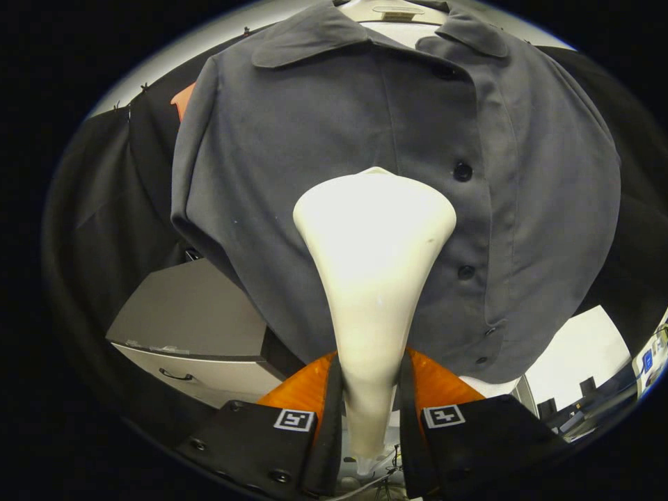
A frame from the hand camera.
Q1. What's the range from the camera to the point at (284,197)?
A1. 16.4 cm.

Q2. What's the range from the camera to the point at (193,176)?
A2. 13.3 cm.

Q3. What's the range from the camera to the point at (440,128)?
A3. 12.6 cm.

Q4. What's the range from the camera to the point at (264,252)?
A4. 17.6 cm.

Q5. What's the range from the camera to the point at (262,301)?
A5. 18.6 cm.

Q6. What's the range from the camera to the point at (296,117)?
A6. 13.6 cm.

